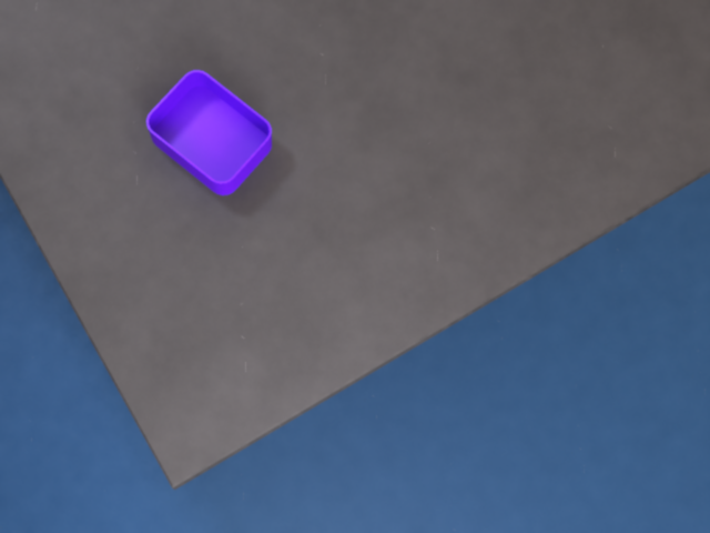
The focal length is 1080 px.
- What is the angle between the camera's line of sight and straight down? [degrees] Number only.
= 15
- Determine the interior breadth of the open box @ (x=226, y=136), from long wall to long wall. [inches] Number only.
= 3
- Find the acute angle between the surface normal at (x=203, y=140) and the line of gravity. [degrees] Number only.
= 0
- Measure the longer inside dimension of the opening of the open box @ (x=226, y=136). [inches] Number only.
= 4
